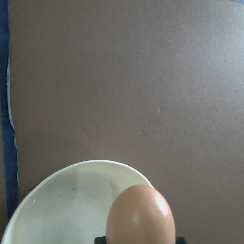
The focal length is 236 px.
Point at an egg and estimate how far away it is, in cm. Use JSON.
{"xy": [140, 213], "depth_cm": 14.2}
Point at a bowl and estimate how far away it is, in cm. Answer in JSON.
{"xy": [56, 203], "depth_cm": 19.4}
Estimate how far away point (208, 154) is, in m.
0.272
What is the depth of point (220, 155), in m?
0.280
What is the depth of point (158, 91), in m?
0.243
